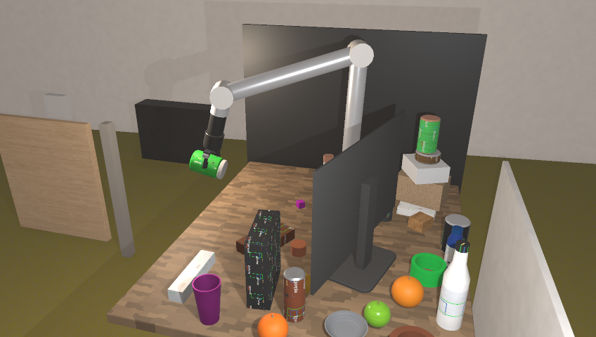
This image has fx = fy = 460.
Prompt: Along the viewing direction, how far away is the bowl located at column 346, row 324 in feet? Answer in JSON.
Response: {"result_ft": 3.7}

Prompt: distance from camera to the box located at column 263, row 259 in feet? Answer in JSON.
Response: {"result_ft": 3.6}

Prompt: Guess how far the point at column 429, row 164 is from the lens. Answer in feet. Answer in JSON.
Response: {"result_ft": 5.1}

Prompt: Is the cylinder located at column 298, row 248 farther from the camera than the point at column 248, row 307, or is it the other way around? Answer in JSON.
Response: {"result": "cylinder located at column 298, row 248"}

Prompt: Say the depth of the point at column 518, row 328. Answer in feet. Answer in JSON.
Response: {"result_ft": 4.2}

Prompt: In terms of distance from the camera, does the point at column 157, row 281 exceed the point at column 413, row 133? Answer in JSON.
Response: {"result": false}

Prompt: Need depth of the point at column 430, row 284 from the camera. Answer in feet. Answer in JSON.
Response: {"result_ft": 4.1}

